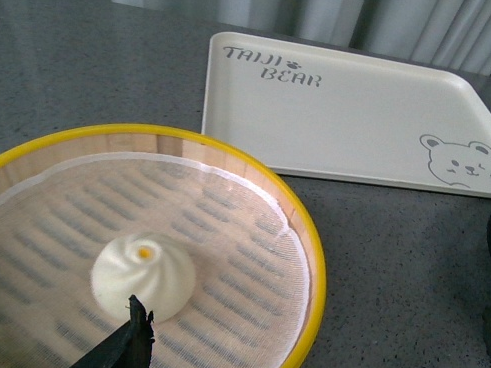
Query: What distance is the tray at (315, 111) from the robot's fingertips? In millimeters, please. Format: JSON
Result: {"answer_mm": 429}
